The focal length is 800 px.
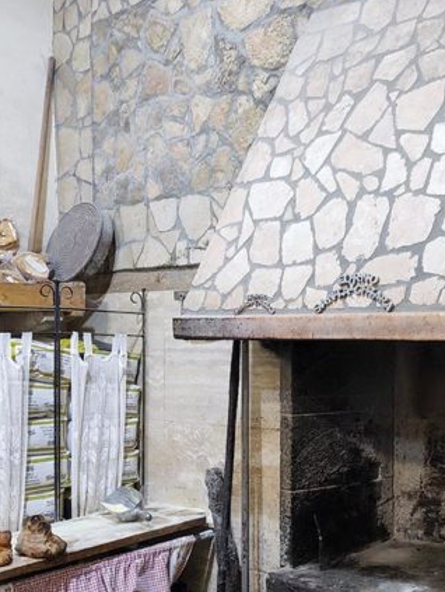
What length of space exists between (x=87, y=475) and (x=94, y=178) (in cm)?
204

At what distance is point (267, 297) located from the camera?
12.1 ft

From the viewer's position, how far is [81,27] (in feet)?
18.7

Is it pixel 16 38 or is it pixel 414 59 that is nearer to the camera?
pixel 414 59

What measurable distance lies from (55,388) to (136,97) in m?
2.02

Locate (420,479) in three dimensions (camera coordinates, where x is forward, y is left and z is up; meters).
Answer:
(4.65, -1.19, -1.10)

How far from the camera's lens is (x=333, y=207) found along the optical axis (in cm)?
371

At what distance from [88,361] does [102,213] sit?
1096 millimetres

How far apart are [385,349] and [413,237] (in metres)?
1.47

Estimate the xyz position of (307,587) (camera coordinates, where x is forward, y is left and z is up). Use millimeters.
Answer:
(3889, -427, -1470)

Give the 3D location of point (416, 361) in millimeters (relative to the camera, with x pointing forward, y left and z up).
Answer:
(4691, -1155, -392)

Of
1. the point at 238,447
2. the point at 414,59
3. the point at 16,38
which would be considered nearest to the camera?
the point at 414,59

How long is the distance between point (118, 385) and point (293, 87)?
6.53ft

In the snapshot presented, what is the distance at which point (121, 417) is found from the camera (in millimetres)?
4849

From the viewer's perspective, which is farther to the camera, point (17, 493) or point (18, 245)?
point (18, 245)

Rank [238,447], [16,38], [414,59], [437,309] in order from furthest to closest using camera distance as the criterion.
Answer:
[16,38] → [238,447] → [414,59] → [437,309]

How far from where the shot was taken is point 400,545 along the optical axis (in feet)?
15.0

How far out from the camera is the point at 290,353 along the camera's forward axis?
4284mm

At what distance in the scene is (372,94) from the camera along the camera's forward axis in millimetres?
3802

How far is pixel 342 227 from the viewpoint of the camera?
363cm

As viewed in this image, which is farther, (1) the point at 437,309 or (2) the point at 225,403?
(2) the point at 225,403

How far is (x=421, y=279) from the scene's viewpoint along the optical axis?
3206 mm

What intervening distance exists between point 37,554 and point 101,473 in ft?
3.82
